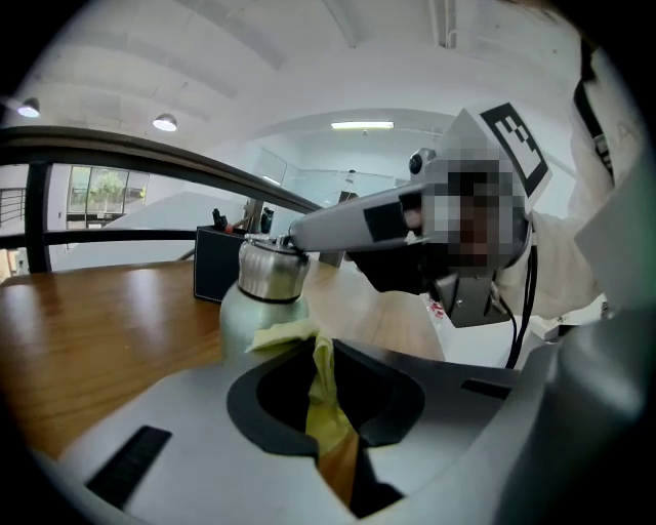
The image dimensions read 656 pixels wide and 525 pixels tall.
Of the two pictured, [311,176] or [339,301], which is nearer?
[339,301]

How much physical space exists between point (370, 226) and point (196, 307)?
26.7 centimetres

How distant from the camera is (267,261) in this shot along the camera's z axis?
9.6 centimetres

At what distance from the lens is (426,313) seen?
0.409 m

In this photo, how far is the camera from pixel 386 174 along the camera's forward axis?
114.37 inches

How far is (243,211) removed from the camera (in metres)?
2.120

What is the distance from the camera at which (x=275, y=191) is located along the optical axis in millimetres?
594

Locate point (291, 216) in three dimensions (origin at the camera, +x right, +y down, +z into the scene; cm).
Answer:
(-95.3, -124.4, 409.0)

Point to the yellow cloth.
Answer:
(320, 395)

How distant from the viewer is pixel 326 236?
98mm

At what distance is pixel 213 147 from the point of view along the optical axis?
2673 mm

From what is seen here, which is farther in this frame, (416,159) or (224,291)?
(224,291)

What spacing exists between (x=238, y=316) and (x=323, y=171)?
418.3 centimetres

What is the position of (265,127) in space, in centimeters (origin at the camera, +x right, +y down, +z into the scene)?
(-92.7, -207.1, 184.3)

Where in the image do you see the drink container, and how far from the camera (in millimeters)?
(258, 307), 98 millimeters

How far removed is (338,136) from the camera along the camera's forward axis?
3.155 m

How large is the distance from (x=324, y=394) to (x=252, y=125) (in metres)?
3.310

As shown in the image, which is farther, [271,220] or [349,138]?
[271,220]

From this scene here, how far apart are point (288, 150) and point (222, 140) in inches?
61.52
